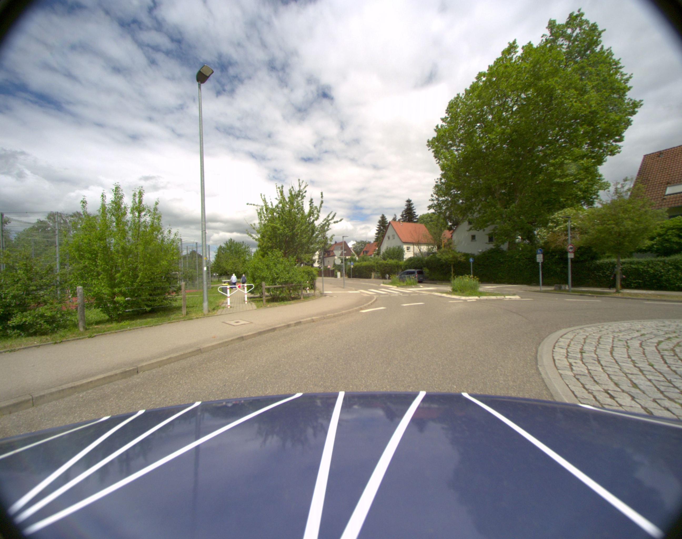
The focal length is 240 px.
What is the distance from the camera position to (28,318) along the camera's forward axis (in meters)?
5.30

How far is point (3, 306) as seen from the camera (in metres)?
5.46

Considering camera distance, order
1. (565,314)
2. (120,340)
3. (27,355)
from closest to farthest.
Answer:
(27,355) → (120,340) → (565,314)

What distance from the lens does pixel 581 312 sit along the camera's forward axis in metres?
9.01

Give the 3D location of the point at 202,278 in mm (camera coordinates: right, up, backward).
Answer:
(-4698, -212, -8043)

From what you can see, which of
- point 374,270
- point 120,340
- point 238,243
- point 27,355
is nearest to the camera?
point 27,355

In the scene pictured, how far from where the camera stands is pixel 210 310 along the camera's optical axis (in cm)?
1015

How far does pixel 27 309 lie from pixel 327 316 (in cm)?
727

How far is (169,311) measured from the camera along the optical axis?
9001 mm

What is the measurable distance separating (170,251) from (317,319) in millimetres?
5035

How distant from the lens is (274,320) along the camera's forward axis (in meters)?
7.88

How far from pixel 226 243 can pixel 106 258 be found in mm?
76583

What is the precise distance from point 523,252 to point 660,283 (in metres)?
8.35

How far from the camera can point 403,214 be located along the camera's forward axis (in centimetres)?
7036

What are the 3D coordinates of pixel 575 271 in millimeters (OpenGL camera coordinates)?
(18765, 61, -19275)

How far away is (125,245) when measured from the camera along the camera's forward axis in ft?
22.8

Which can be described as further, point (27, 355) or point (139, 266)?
point (139, 266)

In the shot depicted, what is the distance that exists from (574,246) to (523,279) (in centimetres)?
735

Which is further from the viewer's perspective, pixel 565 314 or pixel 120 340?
pixel 565 314

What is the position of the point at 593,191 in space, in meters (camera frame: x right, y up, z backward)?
(25.72, 8.29, -24.56)

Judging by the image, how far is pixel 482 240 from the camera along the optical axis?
114 feet

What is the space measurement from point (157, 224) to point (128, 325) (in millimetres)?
3089

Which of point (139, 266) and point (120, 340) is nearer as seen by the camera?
point (120, 340)
